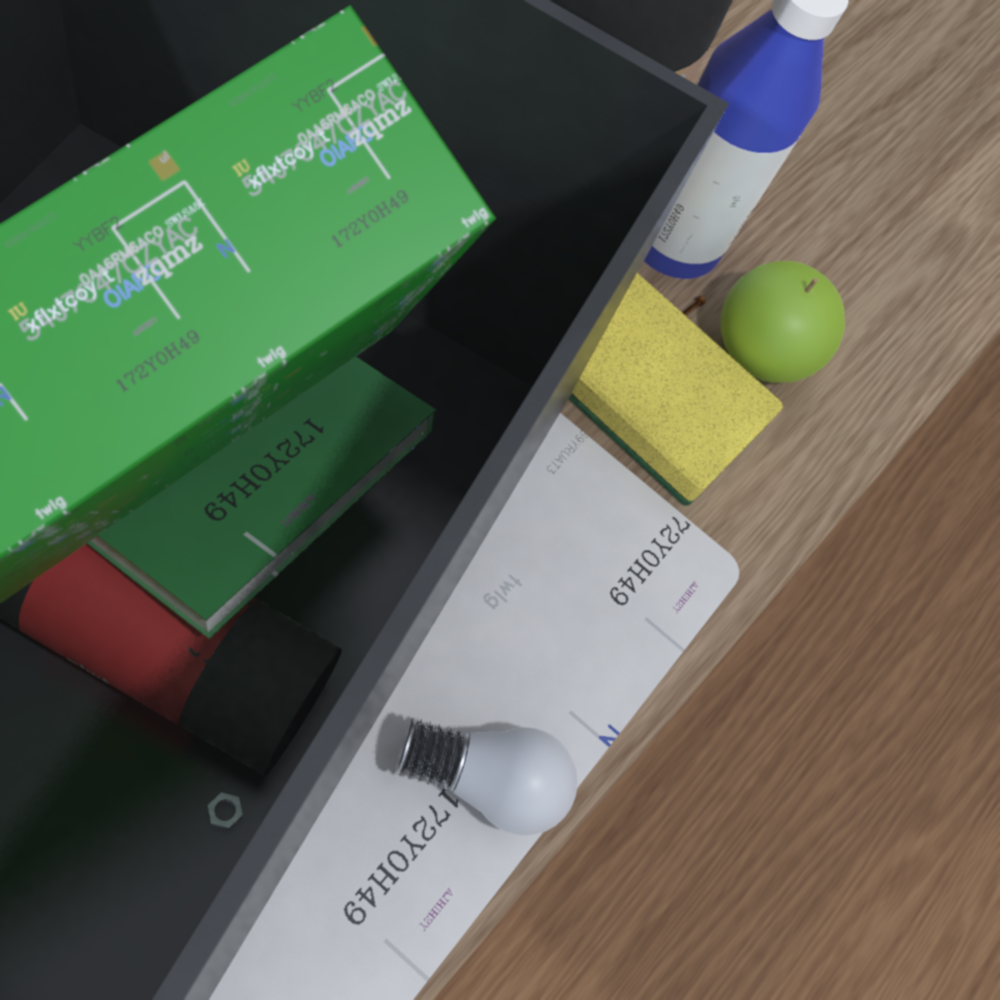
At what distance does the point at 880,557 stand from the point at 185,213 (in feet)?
4.118

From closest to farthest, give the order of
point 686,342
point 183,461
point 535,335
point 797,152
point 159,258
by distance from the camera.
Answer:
1. point 159,258
2. point 183,461
3. point 535,335
4. point 686,342
5. point 797,152

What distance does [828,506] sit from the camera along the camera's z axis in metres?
0.618

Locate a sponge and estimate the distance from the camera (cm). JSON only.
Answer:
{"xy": [671, 394], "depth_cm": 59.5}

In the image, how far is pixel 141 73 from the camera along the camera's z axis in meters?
0.551

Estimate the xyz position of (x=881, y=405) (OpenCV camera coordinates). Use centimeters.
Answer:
(21.4, -5.3, 65.2)

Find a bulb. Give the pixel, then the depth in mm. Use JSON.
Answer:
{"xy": [496, 772], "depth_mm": 482}

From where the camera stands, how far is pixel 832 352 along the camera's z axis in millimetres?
609

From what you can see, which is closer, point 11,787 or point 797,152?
point 11,787

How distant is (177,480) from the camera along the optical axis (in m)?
0.462

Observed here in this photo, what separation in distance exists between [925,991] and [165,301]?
1200 mm

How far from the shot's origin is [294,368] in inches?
12.31

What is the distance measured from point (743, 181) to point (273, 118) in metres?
0.360

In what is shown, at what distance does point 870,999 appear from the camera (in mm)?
1185

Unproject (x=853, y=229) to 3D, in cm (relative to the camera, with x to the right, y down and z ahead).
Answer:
(21.3, -16.3, 70.1)

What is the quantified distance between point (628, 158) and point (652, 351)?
16.9 centimetres

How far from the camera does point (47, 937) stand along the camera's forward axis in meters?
0.456

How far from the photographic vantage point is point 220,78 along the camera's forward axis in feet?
1.725

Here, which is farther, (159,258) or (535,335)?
(535,335)
